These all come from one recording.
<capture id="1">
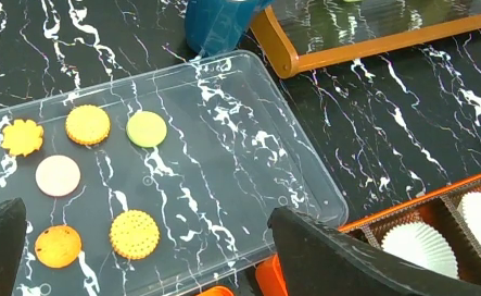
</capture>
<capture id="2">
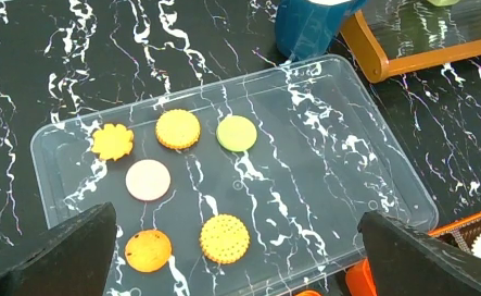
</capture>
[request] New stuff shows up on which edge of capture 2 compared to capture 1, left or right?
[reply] left
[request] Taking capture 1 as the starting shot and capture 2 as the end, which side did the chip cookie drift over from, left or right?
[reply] left
